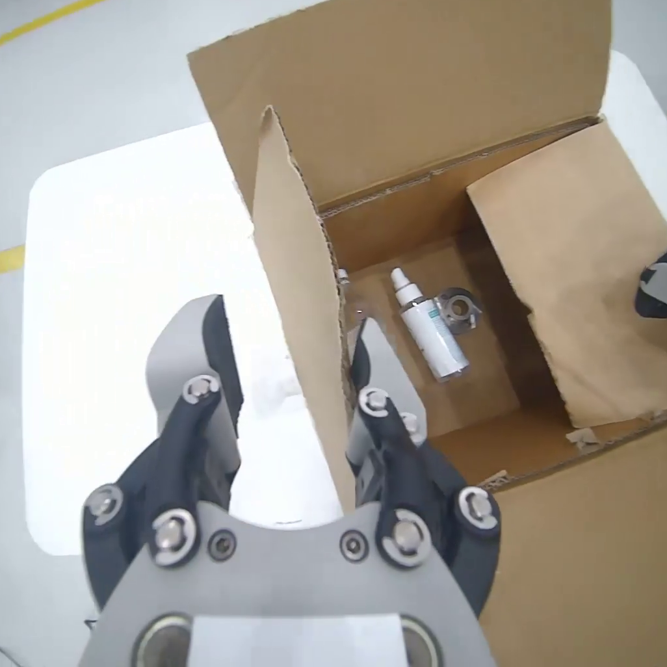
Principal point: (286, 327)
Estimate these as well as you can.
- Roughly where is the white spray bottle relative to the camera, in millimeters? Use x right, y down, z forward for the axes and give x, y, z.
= (148, 14, 319)
